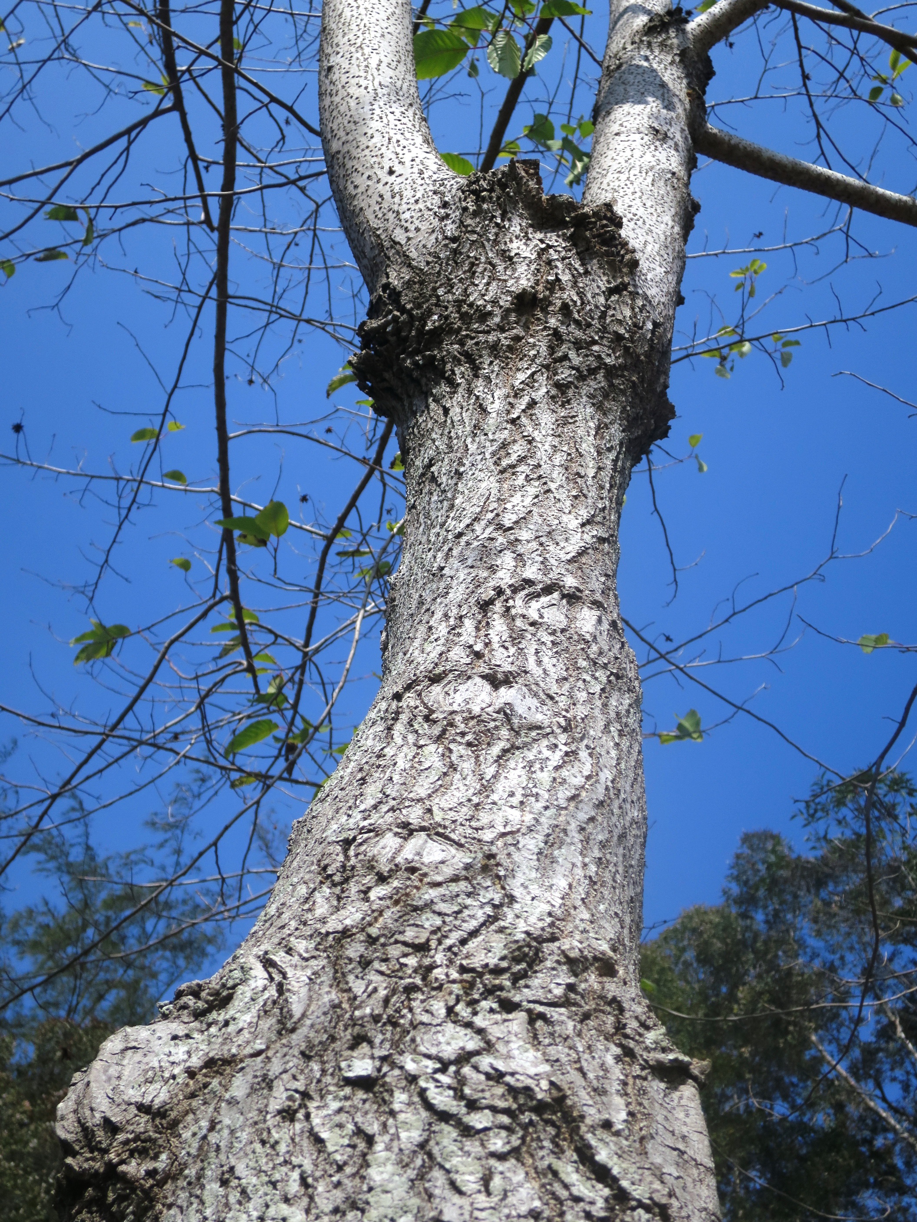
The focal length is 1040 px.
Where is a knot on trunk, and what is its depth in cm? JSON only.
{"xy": [519, 303], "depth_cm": 119.0}
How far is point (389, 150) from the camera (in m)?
1.409
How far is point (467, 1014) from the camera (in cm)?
79.5
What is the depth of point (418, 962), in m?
0.817
